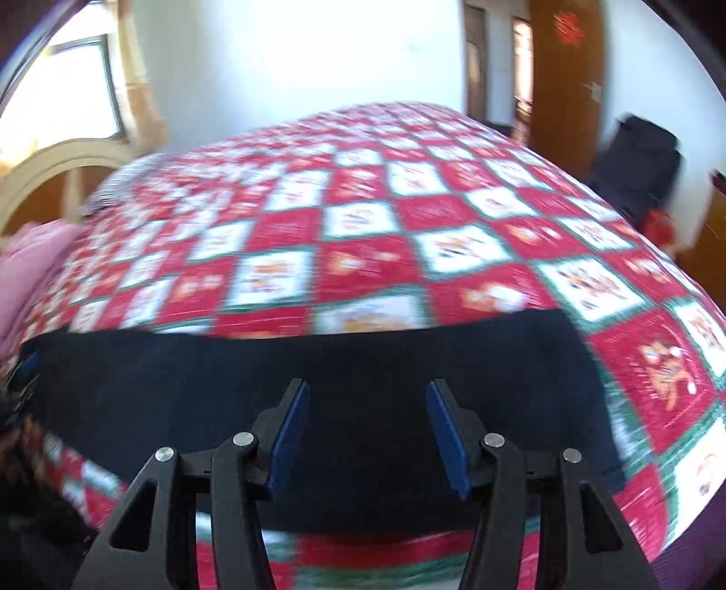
The distance from the camera to the surface at [430, 499] comes out to 4.2 in.
Looking through the camera, the surface at [439, 133] is about 23.9 in away.
Of the two, the surface at [414, 544] and the surface at [452, 211], the one nearest the camera is the surface at [414, 544].
From the lens, the surface at [448, 300] is about 8.2 in away.
In this image, the depth of the surface at [373, 519] is roughly 4.2 in.
